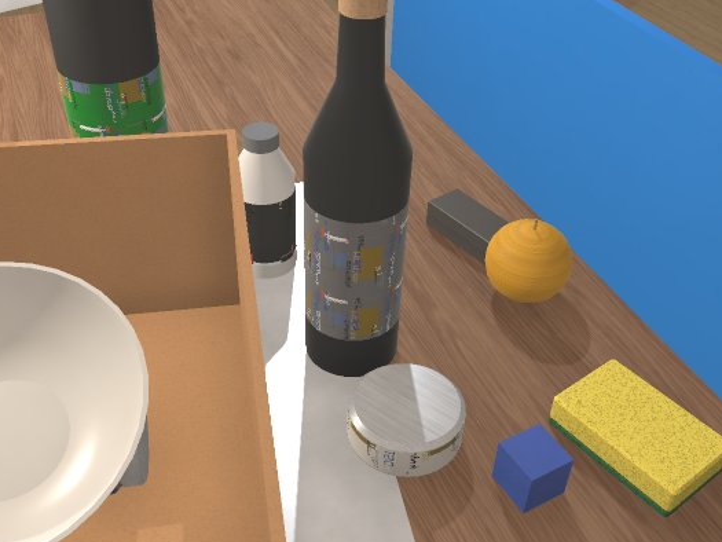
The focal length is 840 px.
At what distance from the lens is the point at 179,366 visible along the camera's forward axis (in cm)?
66.5

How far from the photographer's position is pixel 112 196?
0.637 meters

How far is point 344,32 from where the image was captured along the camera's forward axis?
517 millimetres

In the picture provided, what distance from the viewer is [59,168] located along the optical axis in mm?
615

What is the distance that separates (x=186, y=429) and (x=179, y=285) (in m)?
0.137

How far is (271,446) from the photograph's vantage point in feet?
1.298

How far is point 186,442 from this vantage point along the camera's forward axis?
0.607 m

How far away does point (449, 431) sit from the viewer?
0.581 meters

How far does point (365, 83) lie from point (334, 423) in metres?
0.253

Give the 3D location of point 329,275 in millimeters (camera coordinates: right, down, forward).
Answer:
(-23, 4, 607)

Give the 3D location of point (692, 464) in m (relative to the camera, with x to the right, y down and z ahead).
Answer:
(0.228, 0.133, 0.574)

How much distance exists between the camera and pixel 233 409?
633 millimetres

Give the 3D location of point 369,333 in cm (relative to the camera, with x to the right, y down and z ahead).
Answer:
(0.6, 4.8, 64.0)

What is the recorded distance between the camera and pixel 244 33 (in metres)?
1.174
